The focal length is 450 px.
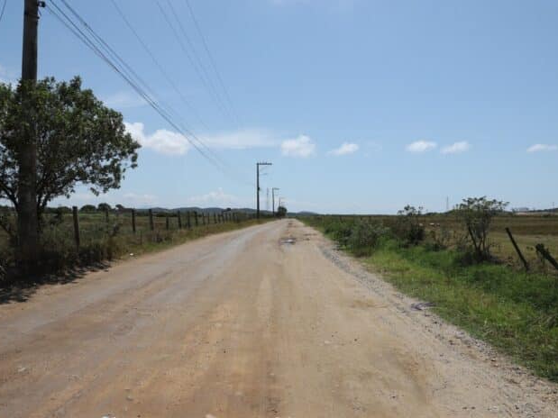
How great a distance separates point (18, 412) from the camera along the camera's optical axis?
4.02m

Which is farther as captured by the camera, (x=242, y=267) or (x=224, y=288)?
(x=242, y=267)

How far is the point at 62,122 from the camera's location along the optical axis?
12.1m

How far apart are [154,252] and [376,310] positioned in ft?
38.6

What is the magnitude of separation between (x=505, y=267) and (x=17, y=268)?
38.8 feet

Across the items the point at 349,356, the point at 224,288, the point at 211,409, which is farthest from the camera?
the point at 224,288

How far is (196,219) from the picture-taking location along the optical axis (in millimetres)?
32888

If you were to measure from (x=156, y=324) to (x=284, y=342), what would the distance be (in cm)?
217

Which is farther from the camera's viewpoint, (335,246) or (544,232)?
(544,232)

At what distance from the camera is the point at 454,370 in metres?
5.26

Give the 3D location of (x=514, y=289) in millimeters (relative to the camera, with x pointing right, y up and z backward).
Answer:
(4924, -1690, -9397)

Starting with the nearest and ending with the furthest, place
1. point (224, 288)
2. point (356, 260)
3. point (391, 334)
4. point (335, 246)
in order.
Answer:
point (391, 334)
point (224, 288)
point (356, 260)
point (335, 246)

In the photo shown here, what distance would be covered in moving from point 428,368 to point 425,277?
278 inches

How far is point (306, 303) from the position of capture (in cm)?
885

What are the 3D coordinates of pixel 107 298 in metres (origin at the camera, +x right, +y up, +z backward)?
(-3.42, -1.79, -8.94)

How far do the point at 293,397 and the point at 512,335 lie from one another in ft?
13.2

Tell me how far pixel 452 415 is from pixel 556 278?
21.8ft

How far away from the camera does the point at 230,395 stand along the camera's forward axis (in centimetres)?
438

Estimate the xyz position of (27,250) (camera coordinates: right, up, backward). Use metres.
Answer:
(-6.26, -1.04, -11.14)

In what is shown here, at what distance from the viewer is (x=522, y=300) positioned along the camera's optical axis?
8.81 meters

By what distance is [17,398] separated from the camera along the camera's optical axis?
14.1 feet

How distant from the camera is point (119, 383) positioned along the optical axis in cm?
466
